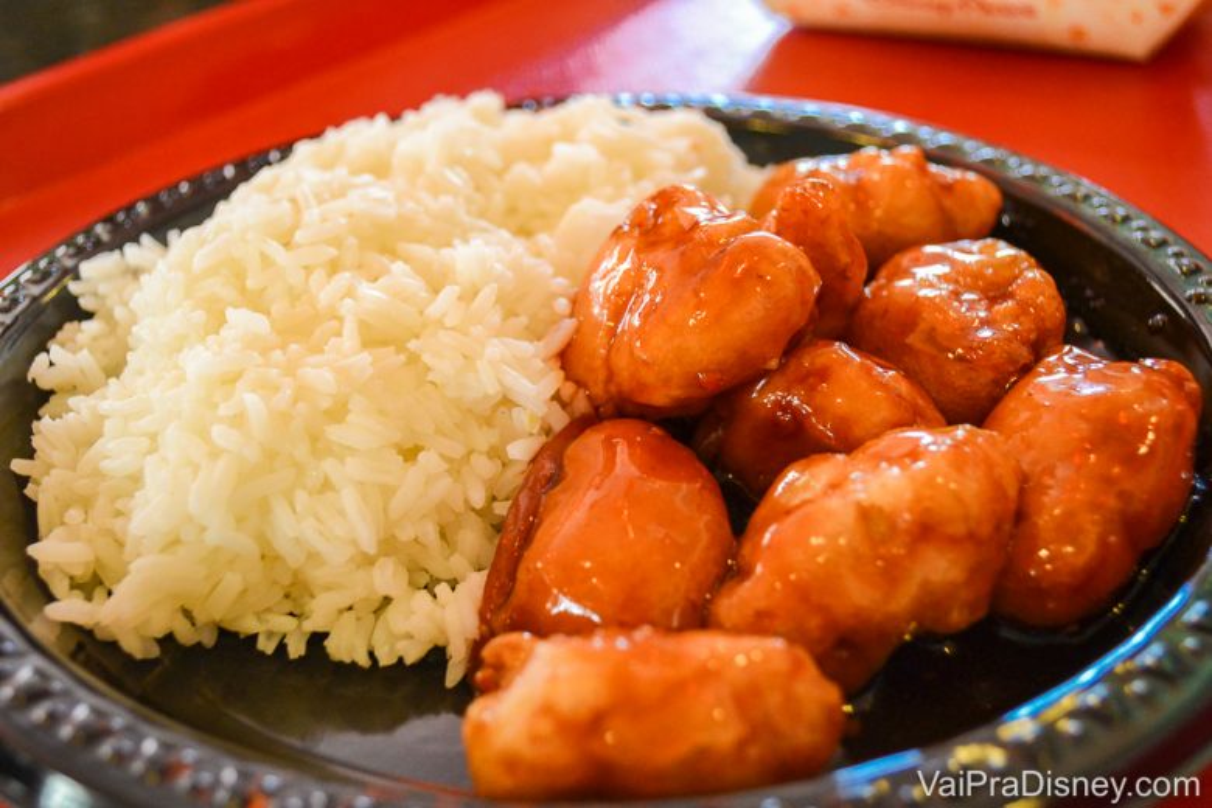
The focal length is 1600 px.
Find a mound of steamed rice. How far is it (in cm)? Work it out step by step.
Position in the image: (336, 379)
Edges: (50, 616), (690, 112)
Span in pixels = √((690 - 50)² + (616 - 112)²) = 815 px
True span ≈ 13.7 cm
Distance from the camera = focal length × true span / span in pixels = 1600 × 13.7 / 815 = 26.9 cm
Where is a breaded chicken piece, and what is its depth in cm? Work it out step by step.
Position in the image: (647, 713)
Edges: (463, 723), (839, 707)
Span in pixels = √((839 - 463)² + (723 - 707)²) = 376 px
True span ≈ 4.8 cm
Distance from the camera = focal length × true span / span in pixels = 1600 × 4.8 / 376 = 20.4 cm
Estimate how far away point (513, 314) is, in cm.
28.8
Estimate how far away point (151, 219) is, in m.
0.34
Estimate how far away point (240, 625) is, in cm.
25.6
